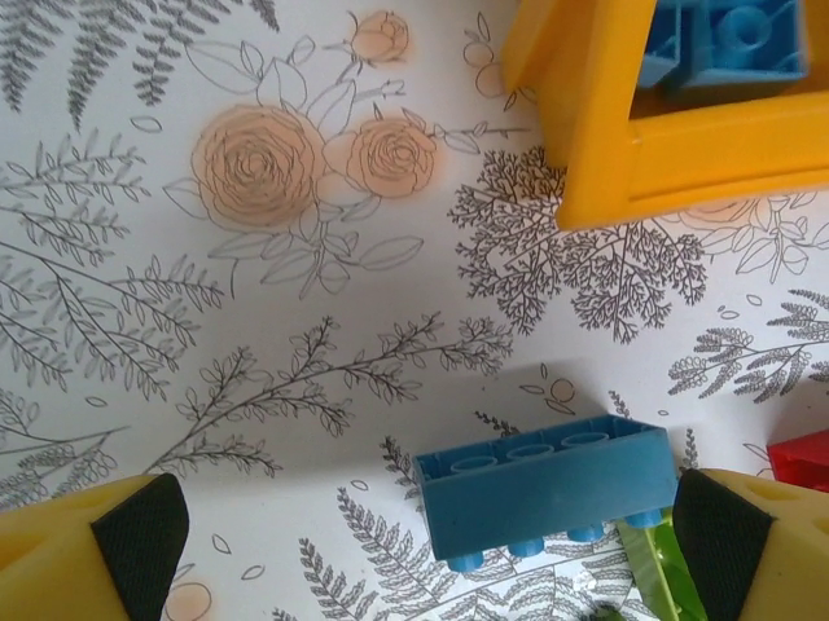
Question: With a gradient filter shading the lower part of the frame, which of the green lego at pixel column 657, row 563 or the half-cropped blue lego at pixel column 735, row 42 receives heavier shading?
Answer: The green lego

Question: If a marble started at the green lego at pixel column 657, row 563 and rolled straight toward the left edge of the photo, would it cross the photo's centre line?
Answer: Yes

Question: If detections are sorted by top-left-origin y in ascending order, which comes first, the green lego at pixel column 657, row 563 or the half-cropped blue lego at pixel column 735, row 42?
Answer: The half-cropped blue lego

